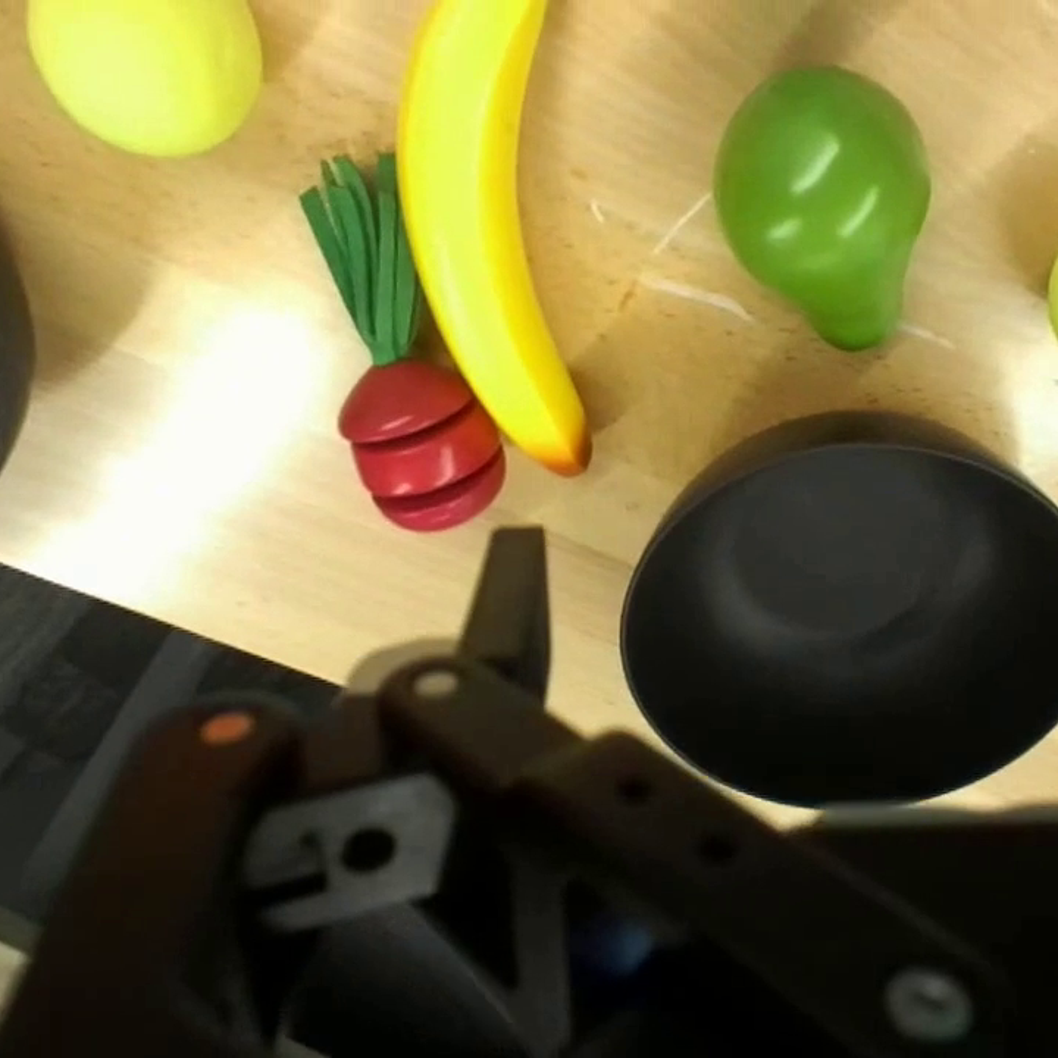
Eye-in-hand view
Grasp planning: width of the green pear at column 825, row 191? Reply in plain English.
A grasp on the green pear at column 825, row 191 requires a jaw opening of about 2.4 in.
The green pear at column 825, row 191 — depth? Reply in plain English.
Along the camera's viewing axis, the green pear at column 825, row 191 is 11.4 in out.
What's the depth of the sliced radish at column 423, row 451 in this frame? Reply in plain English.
The sliced radish at column 423, row 451 lies at roughly 14.3 in from the camera.
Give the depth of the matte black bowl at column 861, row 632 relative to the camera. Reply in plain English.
From where the picture was taken, the matte black bowl at column 861, row 632 is about 17.4 in away.
